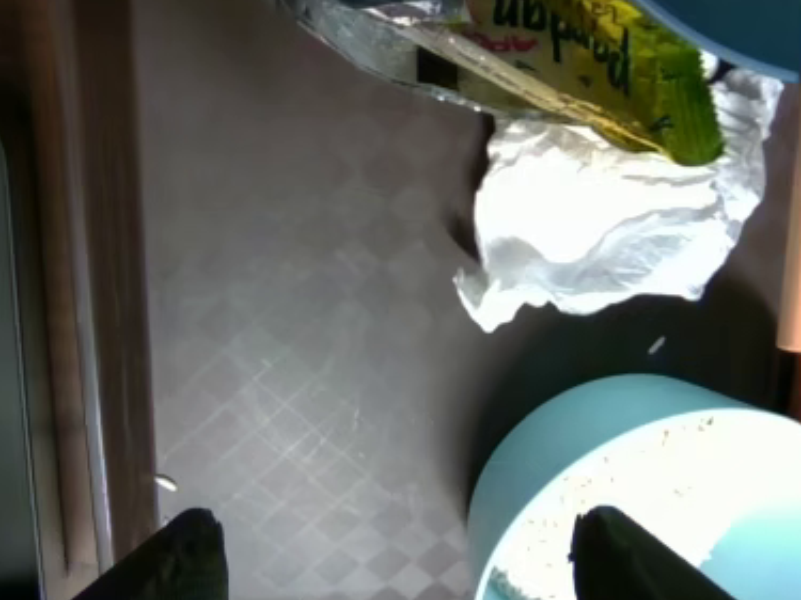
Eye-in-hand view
<question>Scanning upward from the bottom edge of the image, which of the yellow-green wrapper at (592, 41) or the white tissue at (603, 233) do you hit last?</question>
<answer>the yellow-green wrapper</answer>
<question>Which sideways error, left or right from the camera's view, does the gripper have when the white tissue at (603, 233) is the reference?</question>
<answer>left</answer>
<question>Measuring the white tissue at (603, 233)'s sideways offset from the gripper along the camera's left-to-right axis, is it positive or negative?</question>
<answer>positive</answer>
<question>Dragging the yellow-green wrapper at (592, 41) to the right in the image: away from the centre or toward the centre?</question>
<answer>away from the centre</answer>
